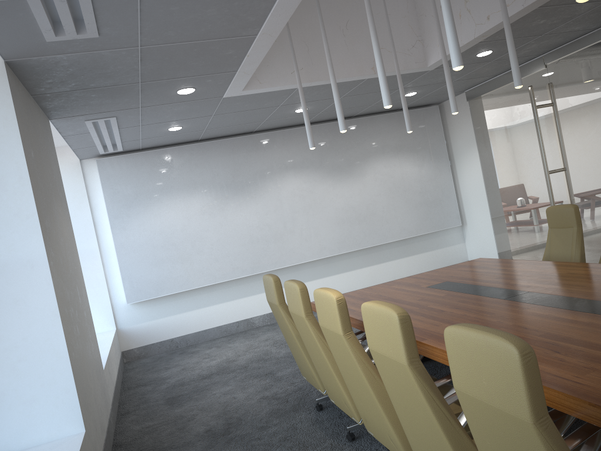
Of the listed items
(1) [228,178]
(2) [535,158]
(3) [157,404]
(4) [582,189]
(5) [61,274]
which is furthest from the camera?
(1) [228,178]

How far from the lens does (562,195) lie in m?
8.10

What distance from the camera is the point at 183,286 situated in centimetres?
895

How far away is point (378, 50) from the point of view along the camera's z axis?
427 centimetres

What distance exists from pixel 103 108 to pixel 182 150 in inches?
124

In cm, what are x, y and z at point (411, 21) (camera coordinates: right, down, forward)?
(150, -275, 701)

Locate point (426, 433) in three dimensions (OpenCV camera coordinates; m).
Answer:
(0.63, 1.03, 2.59)

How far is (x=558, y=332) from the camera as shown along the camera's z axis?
125 inches

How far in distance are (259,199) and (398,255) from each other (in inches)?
121

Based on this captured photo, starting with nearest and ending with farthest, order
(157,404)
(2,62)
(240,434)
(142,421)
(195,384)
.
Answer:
(2,62)
(240,434)
(142,421)
(157,404)
(195,384)

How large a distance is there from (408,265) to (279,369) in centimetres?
462

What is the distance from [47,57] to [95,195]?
5006 millimetres

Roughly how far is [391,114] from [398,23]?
3.34 metres

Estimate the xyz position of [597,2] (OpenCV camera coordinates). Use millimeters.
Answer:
(3210, -2416, 5632)

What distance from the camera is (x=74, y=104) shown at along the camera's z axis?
5.47m

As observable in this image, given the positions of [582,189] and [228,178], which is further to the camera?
[228,178]

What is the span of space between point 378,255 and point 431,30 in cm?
467

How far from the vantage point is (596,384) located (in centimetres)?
237

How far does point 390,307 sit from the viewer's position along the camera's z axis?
2.49m

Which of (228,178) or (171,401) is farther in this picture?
(228,178)

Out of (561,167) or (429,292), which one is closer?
(429,292)

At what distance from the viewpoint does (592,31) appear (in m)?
6.98

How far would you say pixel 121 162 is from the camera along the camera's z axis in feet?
28.6
